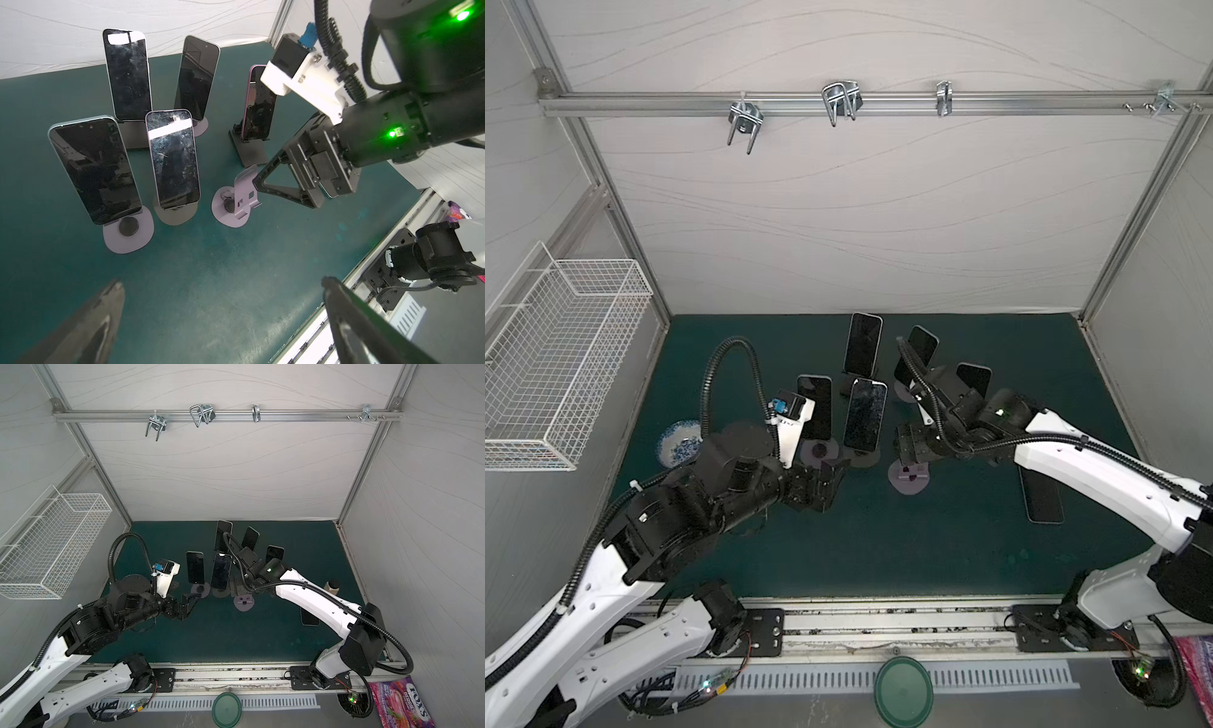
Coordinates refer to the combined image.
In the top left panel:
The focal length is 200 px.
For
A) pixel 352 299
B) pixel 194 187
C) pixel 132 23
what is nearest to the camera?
pixel 352 299

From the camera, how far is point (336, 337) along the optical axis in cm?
9.3

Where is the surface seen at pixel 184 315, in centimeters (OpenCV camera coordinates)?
(-9.4, 19.8, 32.3)

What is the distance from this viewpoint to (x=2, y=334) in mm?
246

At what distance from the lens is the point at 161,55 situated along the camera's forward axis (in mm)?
602

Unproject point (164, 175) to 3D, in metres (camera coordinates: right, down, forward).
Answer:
(-0.127, -0.010, 0.316)

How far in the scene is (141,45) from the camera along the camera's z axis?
344mm

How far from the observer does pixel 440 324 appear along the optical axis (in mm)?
457

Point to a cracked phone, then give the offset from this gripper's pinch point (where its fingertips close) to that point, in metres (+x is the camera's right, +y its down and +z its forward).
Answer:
(172, 158), offset (-0.103, -0.084, 0.222)

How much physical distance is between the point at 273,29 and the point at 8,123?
0.873m

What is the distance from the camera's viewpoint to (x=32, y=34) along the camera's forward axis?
389mm

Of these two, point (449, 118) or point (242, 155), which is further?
point (242, 155)

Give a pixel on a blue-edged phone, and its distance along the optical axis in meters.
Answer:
(95, 170), 0.243 meters

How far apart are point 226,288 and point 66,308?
0.244 meters

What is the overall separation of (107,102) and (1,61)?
0.744ft

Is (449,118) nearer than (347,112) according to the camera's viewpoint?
Yes

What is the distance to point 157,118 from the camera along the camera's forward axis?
296 millimetres

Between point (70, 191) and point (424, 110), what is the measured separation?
1.611 ft

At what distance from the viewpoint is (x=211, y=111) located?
546mm
